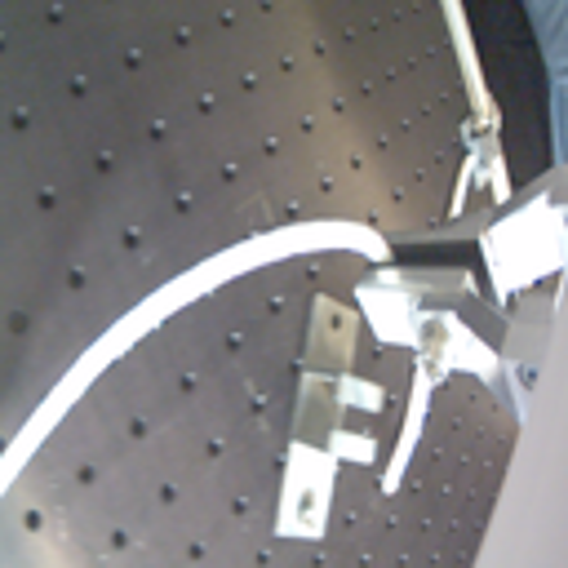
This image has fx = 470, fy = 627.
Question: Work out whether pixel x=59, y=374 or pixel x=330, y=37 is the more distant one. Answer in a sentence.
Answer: Pixel x=330, y=37 is the more distant one.

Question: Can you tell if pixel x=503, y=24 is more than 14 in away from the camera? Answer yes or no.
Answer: Yes

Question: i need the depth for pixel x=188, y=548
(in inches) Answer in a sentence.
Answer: Its depth is about 8 in.

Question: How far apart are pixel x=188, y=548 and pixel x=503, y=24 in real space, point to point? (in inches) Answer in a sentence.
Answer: It comes to 31 in.

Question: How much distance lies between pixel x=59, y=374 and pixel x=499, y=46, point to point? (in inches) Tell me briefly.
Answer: Straight line: 31 in.

